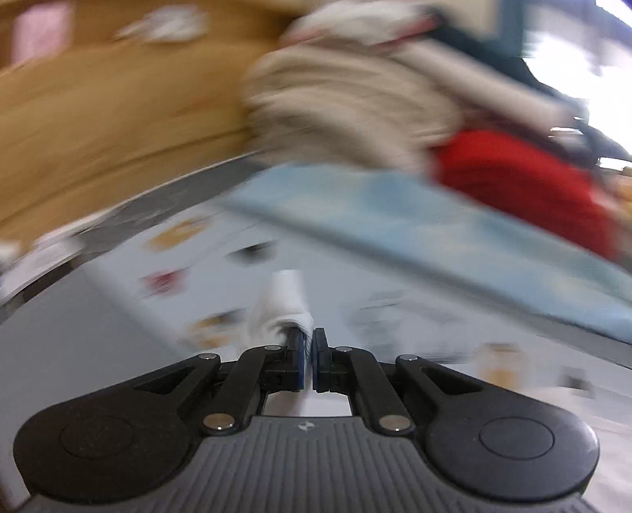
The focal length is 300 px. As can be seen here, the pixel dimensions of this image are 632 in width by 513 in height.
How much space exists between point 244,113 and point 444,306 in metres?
0.804

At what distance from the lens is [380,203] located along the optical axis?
64.9cm

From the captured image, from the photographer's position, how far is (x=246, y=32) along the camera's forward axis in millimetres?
721

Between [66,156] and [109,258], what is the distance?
257 millimetres

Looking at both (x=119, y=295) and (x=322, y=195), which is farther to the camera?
(x=322, y=195)

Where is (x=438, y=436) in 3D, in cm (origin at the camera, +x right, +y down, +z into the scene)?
(2.7, 3.9, 5.2)

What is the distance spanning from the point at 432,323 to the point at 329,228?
28.0 cm

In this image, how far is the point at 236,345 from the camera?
0.345 metres

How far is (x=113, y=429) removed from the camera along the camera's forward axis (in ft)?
0.155

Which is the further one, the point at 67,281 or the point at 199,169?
the point at 199,169

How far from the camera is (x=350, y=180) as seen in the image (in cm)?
69.4

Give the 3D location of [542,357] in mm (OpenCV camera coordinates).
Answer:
(362, 158, 357)

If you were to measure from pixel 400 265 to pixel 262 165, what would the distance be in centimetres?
54.0

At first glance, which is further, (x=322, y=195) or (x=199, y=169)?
(x=199, y=169)

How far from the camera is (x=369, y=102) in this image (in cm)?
70.5

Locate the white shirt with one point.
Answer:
(283, 311)

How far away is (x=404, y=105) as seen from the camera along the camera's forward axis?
2.222 ft

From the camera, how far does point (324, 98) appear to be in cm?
73.1
